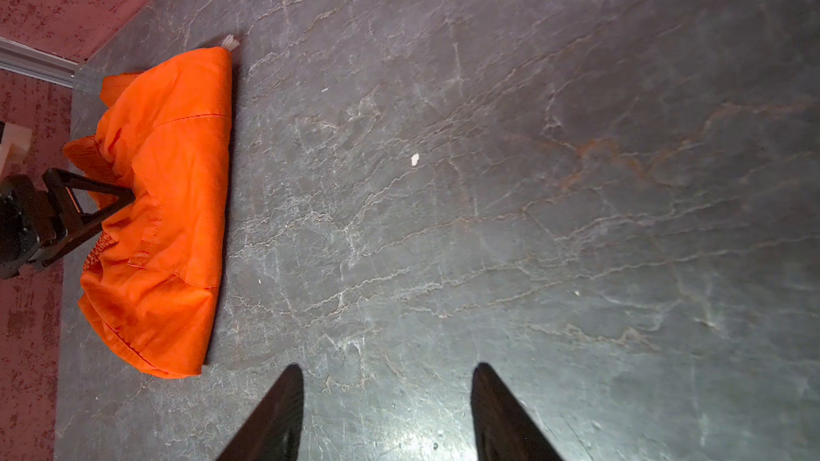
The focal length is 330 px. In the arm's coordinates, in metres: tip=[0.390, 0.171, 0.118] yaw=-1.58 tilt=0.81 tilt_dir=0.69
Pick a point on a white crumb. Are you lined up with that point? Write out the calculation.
White crumb: at (414, 160)
Where the gripper would land if lowered straight down: (484, 316)
Gap right in the picture ≈ -0.040 m
Gap up in the picture ≈ 0.088 m
Picture right, in the arm's axes = (cos(yaw), sin(yaw)) = (cos(-1.58), sin(-1.58)) = (-0.009, -1.000)
Picture up, in the arm's axes = (-sin(yaw), cos(yaw)) = (1.000, -0.009)
Move = gap right × picture right + gap up × picture up = -0.040 × (-0.009, -1.000) + 0.088 × (1.000, -0.009) = (0.088, 0.039) m
New position = tip + move = (0.390, 0.171) + (0.088, 0.039) = (0.478, 0.210) m
Distance to move = √(0.088² + 0.039²) = 0.096 m
Lined up (within 0.02 m)? 0.096 ≥ 0.02, so no
